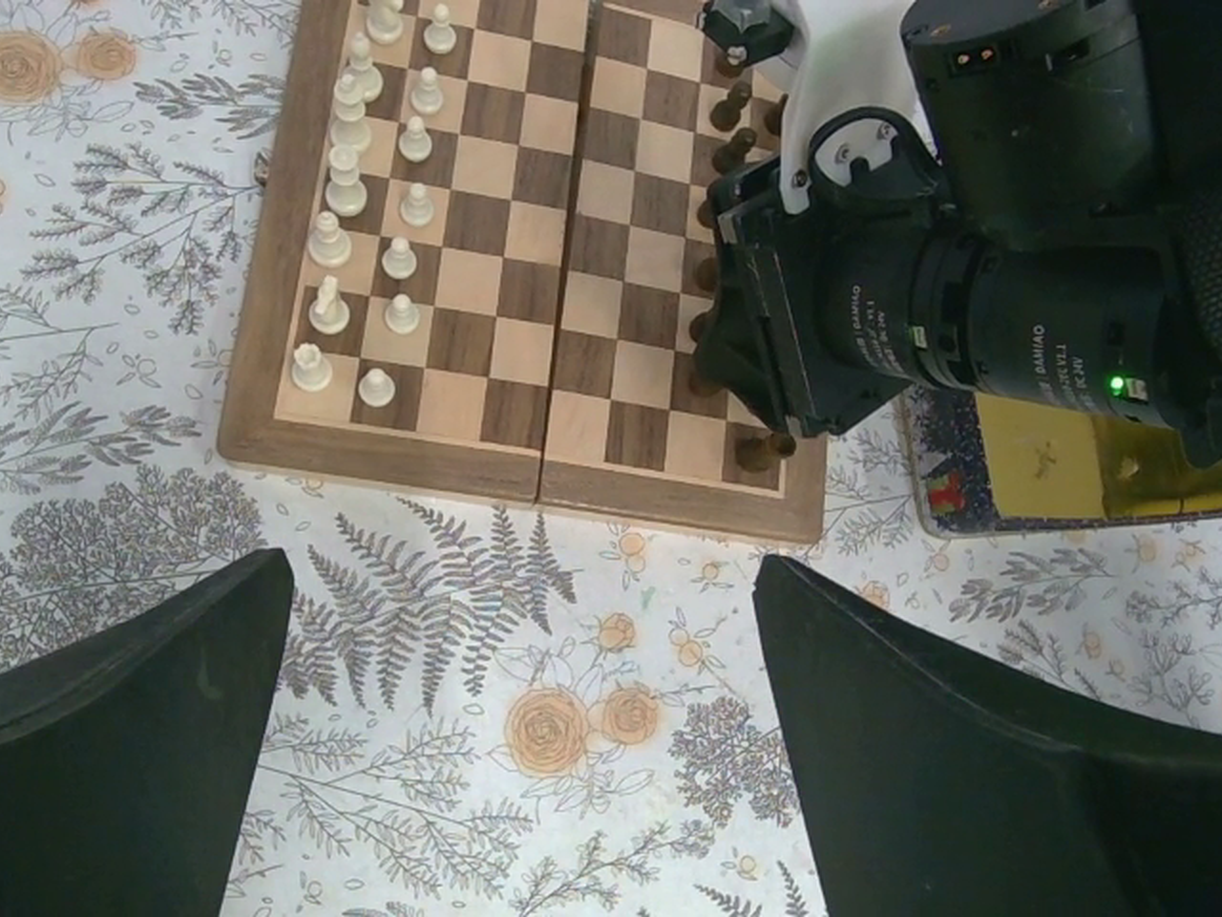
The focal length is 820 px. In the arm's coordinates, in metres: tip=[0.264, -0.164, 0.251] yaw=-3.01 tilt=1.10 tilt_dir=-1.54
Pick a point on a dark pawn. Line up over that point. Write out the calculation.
Dark pawn: at (728, 109)
Where the gripper would land: (434, 616)
Offset right in the image: about 0.141 m
Offset up in the image: about 0.259 m
Image right, in the arm's axes = (cos(yaw), sin(yaw)) = (cos(-3.01), sin(-3.01)) = (-0.991, -0.131)
Image up, in the arm's axes = (-sin(yaw), cos(yaw)) = (0.131, -0.991)
Move = offset right * image right + offset up * image up = 0.141 * (-0.991, -0.131) + 0.259 * (0.131, -0.991) = (-0.106, -0.275) m
Goal = tip + move = (0.264, -0.164) + (-0.106, -0.275) = (0.158, -0.439) m
Length of the move = sqrt((-0.106)^2 + (-0.275)^2) = 0.295 m
Already lined up (within 0.02 m)? 0.295 >= 0.02, so no
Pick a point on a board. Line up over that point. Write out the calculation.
Board: at (453, 440)
Where the gripper would land: (434, 616)
Offset right in the image: about 0.004 m
Offset up in the image: about 0.078 m
Image right, in the arm's axes = (cos(yaw), sin(yaw)) = (cos(-3.01), sin(-3.01)) = (-0.991, -0.131)
Image up, in the arm's axes = (-sin(yaw), cos(yaw)) = (0.131, -0.991)
Move = offset right * image right + offset up * image up = 0.004 * (-0.991, -0.131) + 0.078 * (0.131, -0.991) = (0.006, -0.078) m
Goal = tip + move = (0.264, -0.164) + (0.006, -0.078) = (0.270, -0.242) m
Length of the move = sqrt(0.006^2 + (-0.078)^2) = 0.078 m
Already lined up (within 0.02 m)? 0.078 >= 0.02, so no
